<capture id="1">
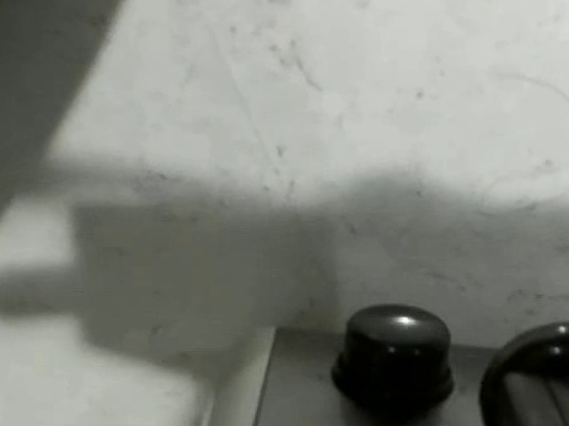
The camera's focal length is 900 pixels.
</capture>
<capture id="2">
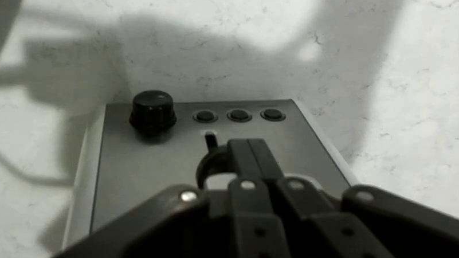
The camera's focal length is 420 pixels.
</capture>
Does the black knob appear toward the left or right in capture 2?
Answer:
left
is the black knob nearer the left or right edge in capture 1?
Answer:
right
